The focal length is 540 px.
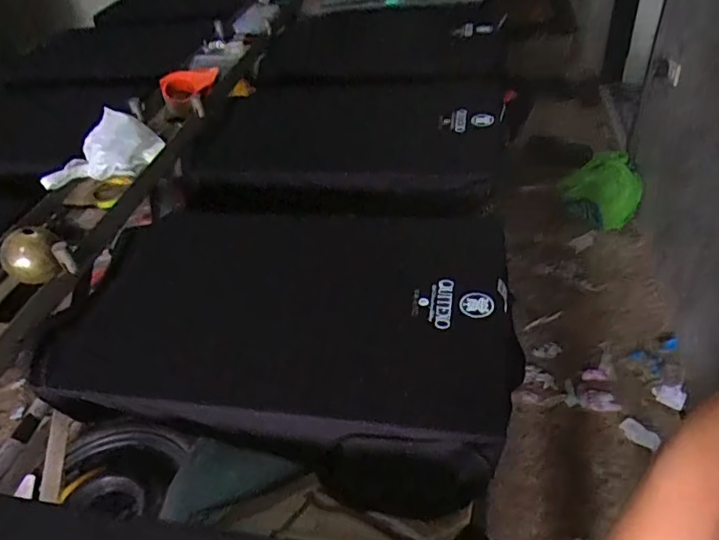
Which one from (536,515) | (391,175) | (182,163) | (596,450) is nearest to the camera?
(391,175)

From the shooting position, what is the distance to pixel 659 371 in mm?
1682

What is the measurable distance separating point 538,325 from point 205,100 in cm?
132.9

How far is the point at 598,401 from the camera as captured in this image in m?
1.639

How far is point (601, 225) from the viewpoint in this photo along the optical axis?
218.9 centimetres

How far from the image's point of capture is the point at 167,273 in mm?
1022

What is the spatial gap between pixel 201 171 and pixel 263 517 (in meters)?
0.749

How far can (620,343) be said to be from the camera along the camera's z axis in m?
1.809

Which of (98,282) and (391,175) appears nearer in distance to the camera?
(98,282)

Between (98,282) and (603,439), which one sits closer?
(98,282)

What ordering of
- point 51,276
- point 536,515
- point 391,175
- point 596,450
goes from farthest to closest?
point 596,450
point 536,515
point 391,175
point 51,276

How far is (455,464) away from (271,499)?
1.040 feet

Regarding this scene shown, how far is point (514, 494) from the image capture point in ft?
4.667

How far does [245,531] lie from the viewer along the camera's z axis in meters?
0.766

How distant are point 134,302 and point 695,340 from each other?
155.2cm

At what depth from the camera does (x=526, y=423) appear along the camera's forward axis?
63.28 inches

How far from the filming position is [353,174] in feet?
3.573

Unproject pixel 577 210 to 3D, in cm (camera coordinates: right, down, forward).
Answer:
(86.0, -23.2, 210.8)

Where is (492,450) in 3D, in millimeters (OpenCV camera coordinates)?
(148, 201, 596)

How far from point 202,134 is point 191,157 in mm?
64

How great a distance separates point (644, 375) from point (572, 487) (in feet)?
1.514

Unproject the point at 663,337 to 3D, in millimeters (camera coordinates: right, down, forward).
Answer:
(1024, 227, 1801)

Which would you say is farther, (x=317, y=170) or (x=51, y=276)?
(x=317, y=170)
